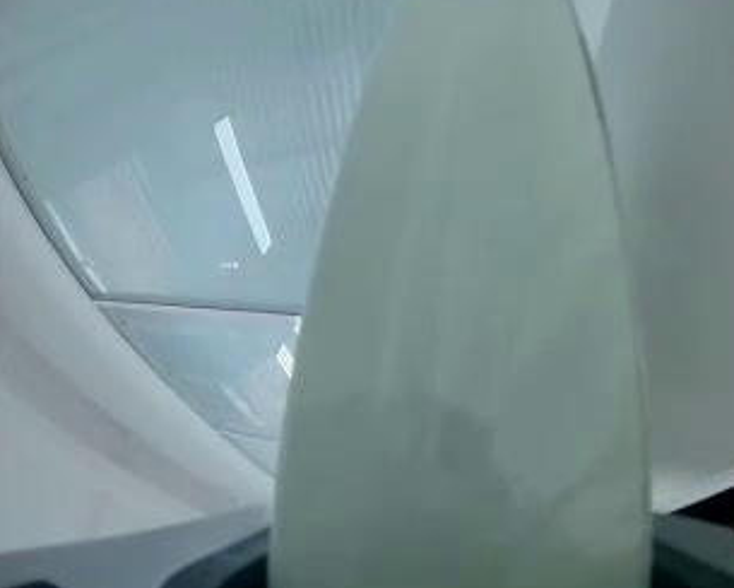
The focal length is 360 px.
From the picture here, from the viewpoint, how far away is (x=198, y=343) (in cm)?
143.7

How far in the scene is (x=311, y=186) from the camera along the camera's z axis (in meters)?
0.800

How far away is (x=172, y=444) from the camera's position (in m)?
2.688

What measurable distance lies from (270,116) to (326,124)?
0.118 m

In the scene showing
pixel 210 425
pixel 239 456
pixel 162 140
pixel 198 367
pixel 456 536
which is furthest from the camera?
pixel 239 456

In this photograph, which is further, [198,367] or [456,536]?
[198,367]

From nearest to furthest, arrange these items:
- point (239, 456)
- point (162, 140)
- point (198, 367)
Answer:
point (162, 140), point (198, 367), point (239, 456)

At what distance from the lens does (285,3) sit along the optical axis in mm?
548

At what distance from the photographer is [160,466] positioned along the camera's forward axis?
2985 millimetres

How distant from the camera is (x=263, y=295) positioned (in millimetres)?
1114

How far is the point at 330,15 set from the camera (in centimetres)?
54.4

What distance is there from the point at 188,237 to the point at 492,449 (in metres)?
1.108

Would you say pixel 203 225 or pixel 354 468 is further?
pixel 203 225

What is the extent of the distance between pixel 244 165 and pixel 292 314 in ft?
1.596

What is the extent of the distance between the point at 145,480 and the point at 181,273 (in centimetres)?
265.8

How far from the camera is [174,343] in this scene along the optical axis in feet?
4.923

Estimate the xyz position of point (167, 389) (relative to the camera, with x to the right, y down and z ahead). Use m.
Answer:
(-1.082, 0.484, 1.883)

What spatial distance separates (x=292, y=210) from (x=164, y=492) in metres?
3.320

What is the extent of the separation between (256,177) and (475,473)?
858mm

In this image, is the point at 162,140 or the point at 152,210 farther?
the point at 152,210

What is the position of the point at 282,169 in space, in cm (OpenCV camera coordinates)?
(-18.8, -26.6, 78.9)

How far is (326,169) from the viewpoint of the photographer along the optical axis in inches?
29.96

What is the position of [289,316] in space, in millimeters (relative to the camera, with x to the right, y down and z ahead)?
(-240, 70, 1151)
